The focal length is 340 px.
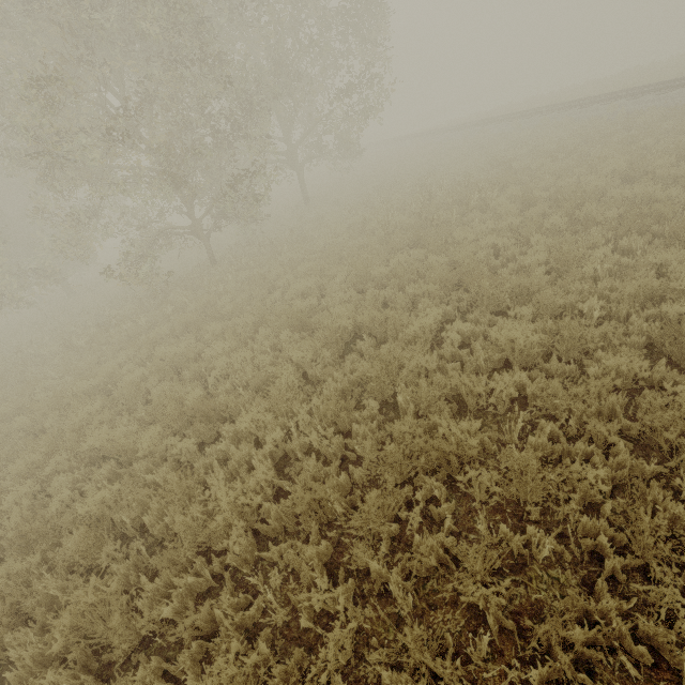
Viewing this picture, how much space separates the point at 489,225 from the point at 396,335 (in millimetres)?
4913

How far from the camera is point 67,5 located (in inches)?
348

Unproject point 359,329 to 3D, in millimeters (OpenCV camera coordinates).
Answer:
(363, -293, 7504)

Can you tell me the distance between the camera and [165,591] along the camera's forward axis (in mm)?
3920

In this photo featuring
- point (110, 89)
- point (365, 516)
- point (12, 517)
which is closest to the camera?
point (365, 516)

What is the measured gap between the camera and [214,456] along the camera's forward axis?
5.46 metres

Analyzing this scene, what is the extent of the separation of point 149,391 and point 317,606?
680 cm

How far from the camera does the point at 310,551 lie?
3586mm

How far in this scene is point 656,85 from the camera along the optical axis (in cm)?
1658

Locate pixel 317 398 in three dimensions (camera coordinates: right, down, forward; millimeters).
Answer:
(-413, 923, 5629)

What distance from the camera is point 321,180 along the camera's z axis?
97.5 ft

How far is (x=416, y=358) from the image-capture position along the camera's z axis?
5309mm

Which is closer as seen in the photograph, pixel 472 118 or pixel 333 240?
pixel 333 240

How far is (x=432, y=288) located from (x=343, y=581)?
5584 mm

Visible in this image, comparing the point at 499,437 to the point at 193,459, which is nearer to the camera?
the point at 499,437

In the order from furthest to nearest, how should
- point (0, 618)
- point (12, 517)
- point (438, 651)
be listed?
point (12, 517)
point (0, 618)
point (438, 651)

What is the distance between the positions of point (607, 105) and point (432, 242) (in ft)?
52.5

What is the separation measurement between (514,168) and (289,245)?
9.81 metres

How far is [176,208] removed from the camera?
14.6 meters

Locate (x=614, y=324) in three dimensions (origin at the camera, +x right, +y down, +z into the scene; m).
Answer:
(4.04, -0.26, 5.08)

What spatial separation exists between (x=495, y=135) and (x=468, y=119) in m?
13.6

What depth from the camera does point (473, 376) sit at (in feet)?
15.4

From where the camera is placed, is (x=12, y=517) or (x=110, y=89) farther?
(x=110, y=89)
